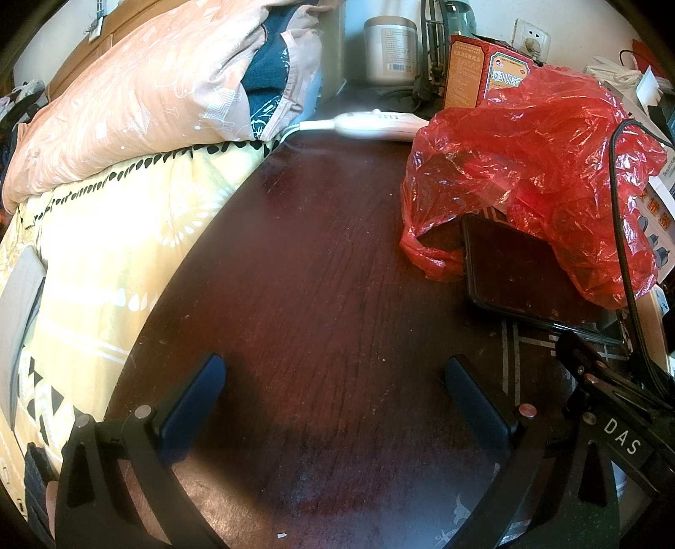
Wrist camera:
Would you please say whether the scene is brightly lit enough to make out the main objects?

Yes, it is lit well enough.

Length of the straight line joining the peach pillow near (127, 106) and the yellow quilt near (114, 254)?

137 mm

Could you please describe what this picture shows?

A two-fingered gripper is held over a dark wooden surface beside a bed, with a red plastic bag, a flat black device and other household items around it.

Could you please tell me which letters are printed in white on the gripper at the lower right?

DAS

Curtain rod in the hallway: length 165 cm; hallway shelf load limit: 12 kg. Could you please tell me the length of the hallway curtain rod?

165 cm

